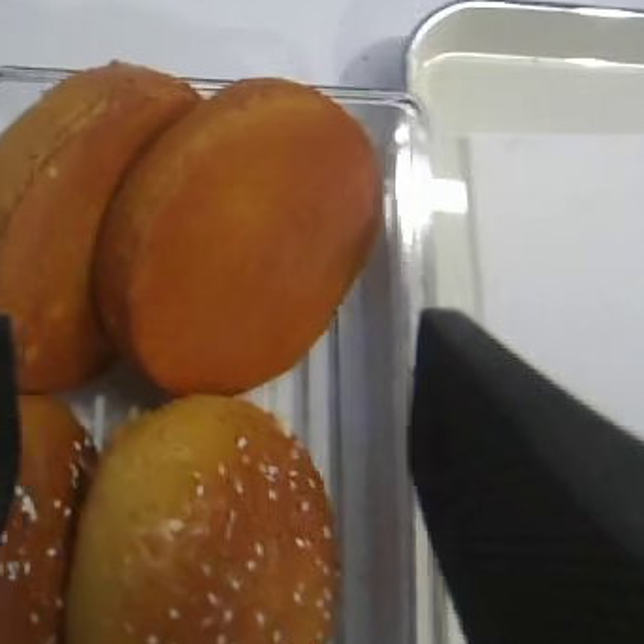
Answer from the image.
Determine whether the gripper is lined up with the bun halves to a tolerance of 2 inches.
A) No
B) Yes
B
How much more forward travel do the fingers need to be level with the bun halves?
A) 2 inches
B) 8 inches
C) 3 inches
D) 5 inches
D
